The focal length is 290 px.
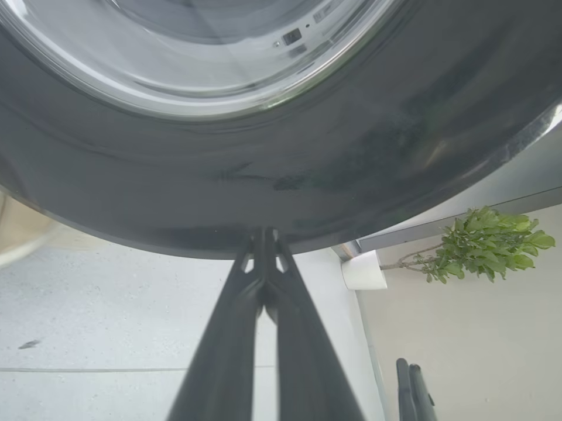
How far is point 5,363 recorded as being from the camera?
0.389m

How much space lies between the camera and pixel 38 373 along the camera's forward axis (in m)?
0.426

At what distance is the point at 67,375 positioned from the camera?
1.521ft

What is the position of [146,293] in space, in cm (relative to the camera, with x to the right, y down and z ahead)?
(-31.7, 19.7, 67.1)

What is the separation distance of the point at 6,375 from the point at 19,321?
7.5 centimetres

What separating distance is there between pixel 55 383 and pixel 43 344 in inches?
2.61

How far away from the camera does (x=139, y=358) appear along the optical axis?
60.5 cm

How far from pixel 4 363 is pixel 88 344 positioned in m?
0.135

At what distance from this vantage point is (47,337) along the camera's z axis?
1.483ft

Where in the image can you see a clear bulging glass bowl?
(179, 58)

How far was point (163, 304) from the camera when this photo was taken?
713 millimetres

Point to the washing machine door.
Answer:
(309, 175)

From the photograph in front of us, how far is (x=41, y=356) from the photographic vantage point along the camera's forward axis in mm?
437

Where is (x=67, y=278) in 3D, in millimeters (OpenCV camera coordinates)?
(-390, 124, 510)

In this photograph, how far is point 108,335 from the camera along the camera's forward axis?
55.2cm
